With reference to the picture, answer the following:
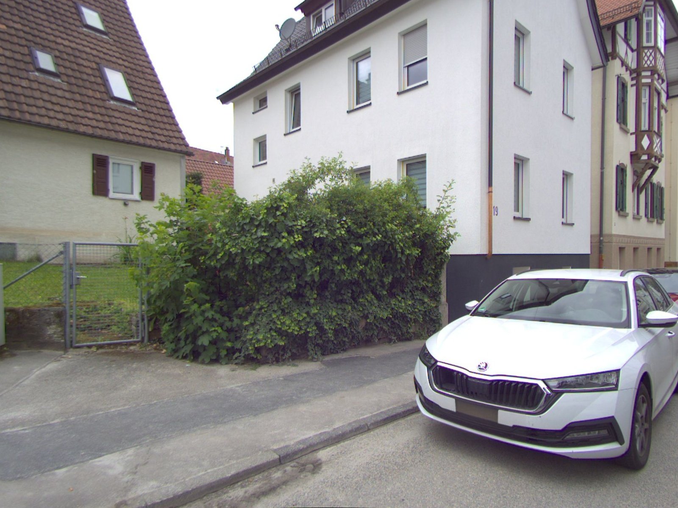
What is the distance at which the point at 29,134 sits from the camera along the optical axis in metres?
10.5

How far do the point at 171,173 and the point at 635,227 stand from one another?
63.1 ft

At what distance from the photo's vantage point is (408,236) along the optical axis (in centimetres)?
794

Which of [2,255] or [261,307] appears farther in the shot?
[2,255]

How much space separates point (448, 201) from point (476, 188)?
2.27 feet

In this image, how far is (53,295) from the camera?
627 cm

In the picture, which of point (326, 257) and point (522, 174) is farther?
point (522, 174)

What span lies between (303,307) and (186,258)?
1894mm

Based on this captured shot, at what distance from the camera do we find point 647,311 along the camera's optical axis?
3776mm

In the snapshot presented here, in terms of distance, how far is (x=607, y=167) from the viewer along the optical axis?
15.9m

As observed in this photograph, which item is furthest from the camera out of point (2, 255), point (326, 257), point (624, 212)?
point (624, 212)

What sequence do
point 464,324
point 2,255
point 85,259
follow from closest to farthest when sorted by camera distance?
point 464,324, point 2,255, point 85,259

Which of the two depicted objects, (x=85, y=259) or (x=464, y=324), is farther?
(x=85, y=259)

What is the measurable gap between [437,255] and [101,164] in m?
9.72

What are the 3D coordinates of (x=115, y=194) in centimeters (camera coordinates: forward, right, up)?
(1218, -662, 170)

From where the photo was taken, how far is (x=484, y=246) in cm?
895

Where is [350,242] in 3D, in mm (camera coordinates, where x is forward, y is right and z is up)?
(6460, 179, 174)

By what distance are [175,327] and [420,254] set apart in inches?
178

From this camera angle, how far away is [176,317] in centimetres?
634

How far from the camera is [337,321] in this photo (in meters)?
6.31

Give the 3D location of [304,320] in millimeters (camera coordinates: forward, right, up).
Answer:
(5984, -509, -925)

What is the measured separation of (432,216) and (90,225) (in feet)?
31.1

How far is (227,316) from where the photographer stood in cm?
618
